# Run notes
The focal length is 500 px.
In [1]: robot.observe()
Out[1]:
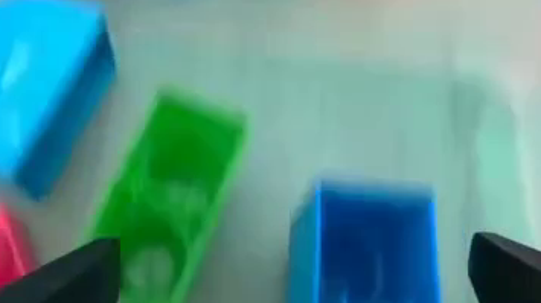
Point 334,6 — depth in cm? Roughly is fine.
That's 22 cm.
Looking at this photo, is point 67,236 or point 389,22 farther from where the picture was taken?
Point 389,22 is further away.
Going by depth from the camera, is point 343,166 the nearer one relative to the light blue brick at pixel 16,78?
No
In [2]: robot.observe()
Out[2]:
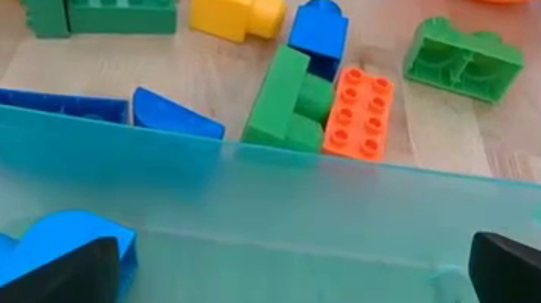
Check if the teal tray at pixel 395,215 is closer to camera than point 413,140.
Yes
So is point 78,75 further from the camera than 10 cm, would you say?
Yes
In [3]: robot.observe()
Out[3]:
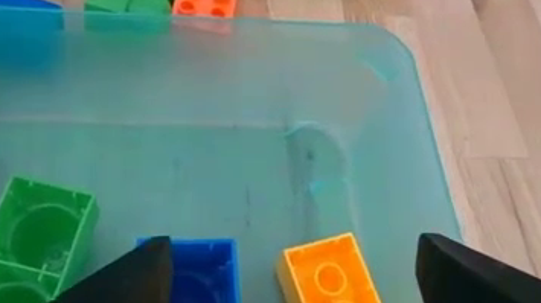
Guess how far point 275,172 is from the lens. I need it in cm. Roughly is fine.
Point 275,172 sits about 24 cm away.
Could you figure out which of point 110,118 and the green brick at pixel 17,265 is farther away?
Point 110,118 is further away.
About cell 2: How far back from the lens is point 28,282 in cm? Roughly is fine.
Looks like 8 cm.
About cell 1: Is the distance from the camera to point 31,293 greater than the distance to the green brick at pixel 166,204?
No
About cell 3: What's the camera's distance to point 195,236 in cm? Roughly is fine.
Roughly 22 cm.
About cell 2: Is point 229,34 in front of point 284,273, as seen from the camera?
No
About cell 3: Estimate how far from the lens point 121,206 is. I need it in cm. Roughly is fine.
Around 22 cm.
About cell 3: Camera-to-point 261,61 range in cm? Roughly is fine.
I'd say 22 cm.
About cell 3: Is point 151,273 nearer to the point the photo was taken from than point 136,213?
Yes
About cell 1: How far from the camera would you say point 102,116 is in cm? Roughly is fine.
Depth: 19 cm.
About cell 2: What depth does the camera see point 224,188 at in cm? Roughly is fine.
It's roughly 22 cm from the lens.
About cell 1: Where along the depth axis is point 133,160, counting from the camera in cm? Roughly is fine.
Depth: 14 cm.
